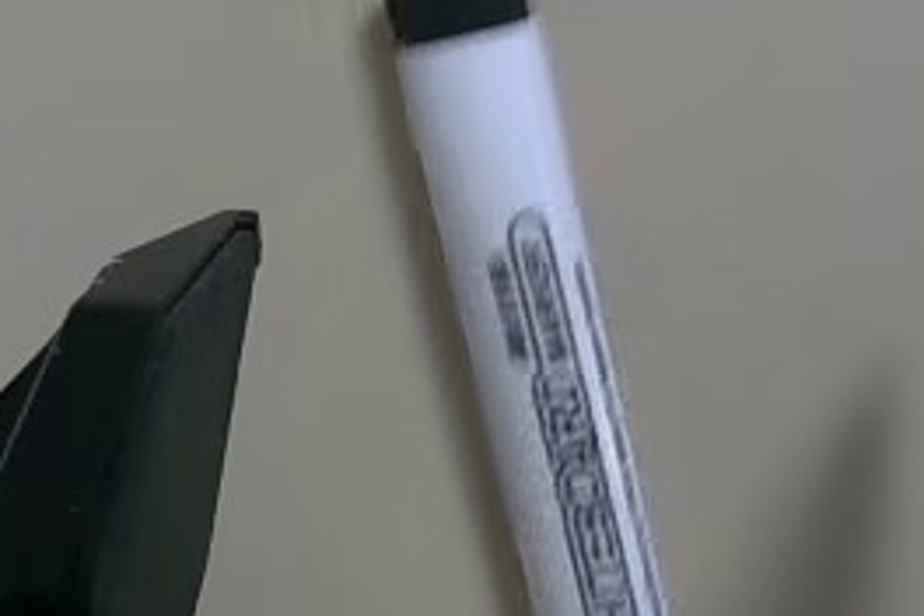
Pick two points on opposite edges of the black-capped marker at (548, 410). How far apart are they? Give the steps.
Real span ≈ 1.5 cm
Edges: (484, 425), (621, 395)
Span in pixels = √((621 − 484)² + (425 − 395)²) = 140 px
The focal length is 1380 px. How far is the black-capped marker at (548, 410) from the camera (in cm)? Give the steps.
Distance from the camera = focal length × real span ÷ span in pixels = 1380 × 1.5 ÷ 140 = 14.8 cm
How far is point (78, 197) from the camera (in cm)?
15.1
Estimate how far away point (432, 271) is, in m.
0.157
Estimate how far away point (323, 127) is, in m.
0.153
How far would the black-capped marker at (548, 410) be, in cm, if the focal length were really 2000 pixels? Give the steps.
Distance from the camera = focal length × real span ÷ span in pixels = 2000 × 1.5 ÷ 140 = 21.4 cm
